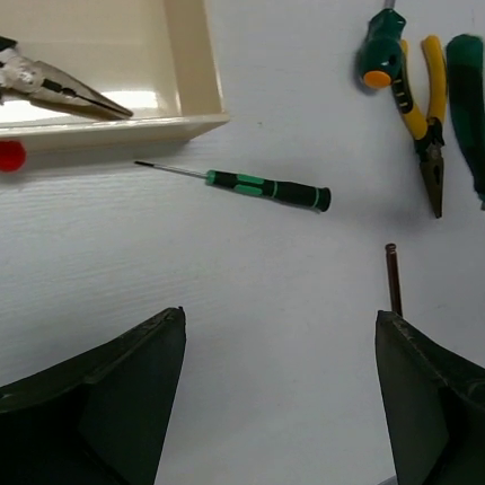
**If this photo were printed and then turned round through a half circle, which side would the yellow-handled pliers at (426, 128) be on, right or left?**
left

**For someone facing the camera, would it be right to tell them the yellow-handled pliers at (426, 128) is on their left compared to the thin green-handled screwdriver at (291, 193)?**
yes

